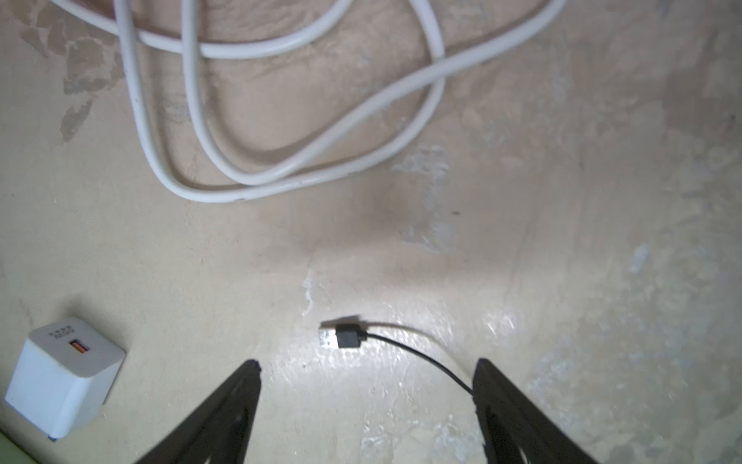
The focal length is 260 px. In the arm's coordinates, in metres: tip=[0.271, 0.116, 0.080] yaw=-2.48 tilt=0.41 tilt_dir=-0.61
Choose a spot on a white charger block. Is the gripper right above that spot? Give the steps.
White charger block: at (68, 364)
Going straight down, the gripper lands at: (382, 308)
Error right in the image ≈ -0.201 m
Error up in the image ≈ -0.038 m
Image right, in the arm's axes = (cos(yaw), sin(yaw)) = (cos(-2.48), sin(-2.48)) = (-0.789, -0.614)
Image up, in the arm's axes = (-sin(yaw), cos(yaw)) = (0.614, -0.789)
Move = error right × image right + error up × image up = -0.201 × (-0.789, -0.614) + (-0.038) × (0.614, -0.789) = (0.135, 0.153) m
Target = tip + move = (0.271, 0.116) + (0.135, 0.153) = (0.406, 0.269) m
Length of the move = √(0.135² + 0.153²) = 0.204 m
Lined up (within 0.02 m)? 0.204 ≥ 0.02, so no
